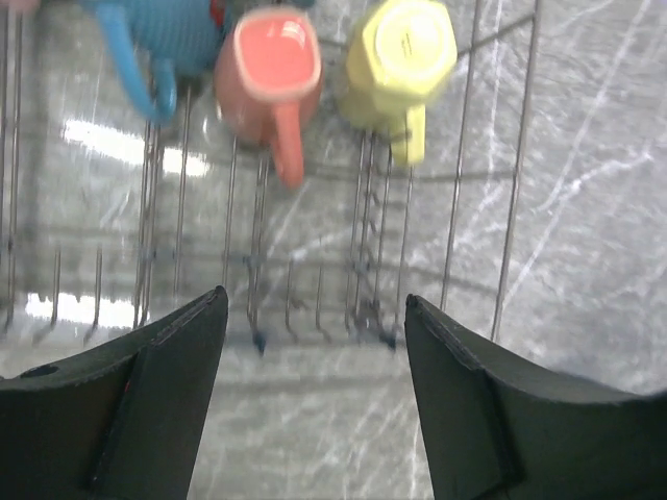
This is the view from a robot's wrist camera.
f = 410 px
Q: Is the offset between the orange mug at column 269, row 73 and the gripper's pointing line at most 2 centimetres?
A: nope
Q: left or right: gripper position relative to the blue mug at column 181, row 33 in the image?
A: right
